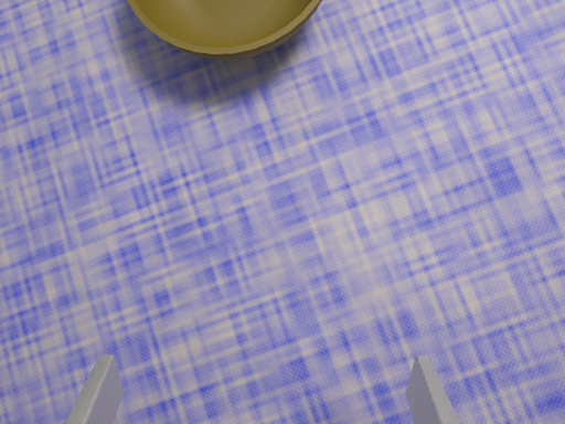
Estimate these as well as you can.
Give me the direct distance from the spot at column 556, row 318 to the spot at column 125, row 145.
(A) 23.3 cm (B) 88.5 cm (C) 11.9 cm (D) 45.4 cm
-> A
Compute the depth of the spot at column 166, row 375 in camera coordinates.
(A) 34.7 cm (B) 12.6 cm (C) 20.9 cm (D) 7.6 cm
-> C
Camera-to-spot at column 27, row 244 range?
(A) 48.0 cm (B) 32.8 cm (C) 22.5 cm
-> C
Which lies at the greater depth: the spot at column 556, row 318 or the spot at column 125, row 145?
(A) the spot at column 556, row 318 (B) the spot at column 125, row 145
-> B
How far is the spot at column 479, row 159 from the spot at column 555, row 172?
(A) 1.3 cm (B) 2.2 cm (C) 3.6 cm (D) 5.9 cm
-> C
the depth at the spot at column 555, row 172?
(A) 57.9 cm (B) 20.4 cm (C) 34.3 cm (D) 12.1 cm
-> B
